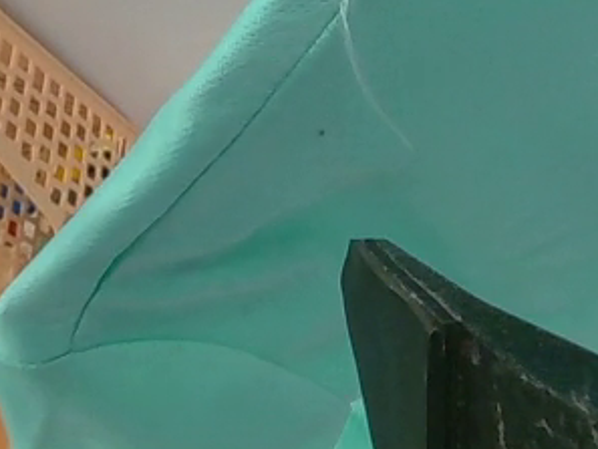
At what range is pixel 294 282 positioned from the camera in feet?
0.760

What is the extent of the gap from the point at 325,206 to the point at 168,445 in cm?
10.1

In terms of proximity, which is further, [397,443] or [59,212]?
[59,212]

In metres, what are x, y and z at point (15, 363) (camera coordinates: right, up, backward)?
(-0.069, -0.034, -0.188)

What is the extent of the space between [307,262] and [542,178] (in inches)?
2.88

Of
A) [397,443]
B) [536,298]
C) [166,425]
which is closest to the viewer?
[397,443]

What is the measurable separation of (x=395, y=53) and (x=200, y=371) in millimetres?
120

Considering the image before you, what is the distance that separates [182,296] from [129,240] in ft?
0.119

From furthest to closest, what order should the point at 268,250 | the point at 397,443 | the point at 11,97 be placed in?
the point at 11,97 > the point at 268,250 > the point at 397,443

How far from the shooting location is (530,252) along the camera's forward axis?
276 mm

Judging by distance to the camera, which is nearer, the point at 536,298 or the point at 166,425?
the point at 166,425

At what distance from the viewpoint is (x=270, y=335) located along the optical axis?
25.2 centimetres

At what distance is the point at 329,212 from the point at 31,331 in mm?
79

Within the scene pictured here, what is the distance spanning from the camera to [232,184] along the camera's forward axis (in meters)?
0.173

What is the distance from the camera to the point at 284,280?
0.745 feet

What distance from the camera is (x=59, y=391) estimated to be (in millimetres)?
204

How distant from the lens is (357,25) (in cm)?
14.8

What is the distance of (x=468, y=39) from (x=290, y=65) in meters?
0.042

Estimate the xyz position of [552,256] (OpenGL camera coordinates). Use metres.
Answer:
(0.085, -0.010, -0.285)

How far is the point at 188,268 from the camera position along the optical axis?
19.6 centimetres

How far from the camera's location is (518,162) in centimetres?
22.6

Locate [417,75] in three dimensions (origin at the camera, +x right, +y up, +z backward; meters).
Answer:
(0.025, 0.032, -0.172)

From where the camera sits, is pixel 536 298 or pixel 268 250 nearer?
pixel 268 250
